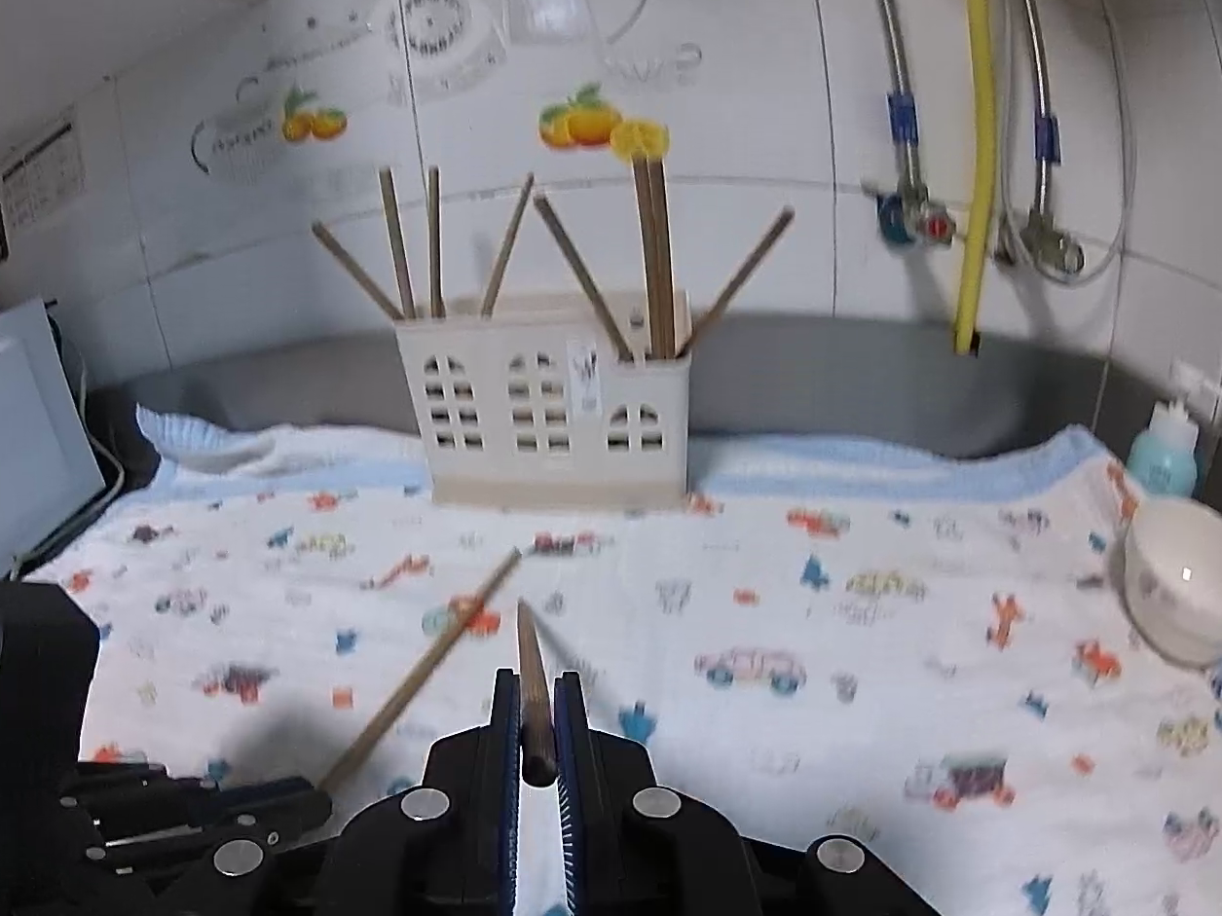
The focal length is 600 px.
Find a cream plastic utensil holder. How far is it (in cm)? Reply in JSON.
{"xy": [533, 414], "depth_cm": 38.8}
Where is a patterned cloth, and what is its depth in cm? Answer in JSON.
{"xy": [907, 656], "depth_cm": 26.6}
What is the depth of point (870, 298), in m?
0.41
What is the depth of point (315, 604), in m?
0.36
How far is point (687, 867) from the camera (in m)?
0.07
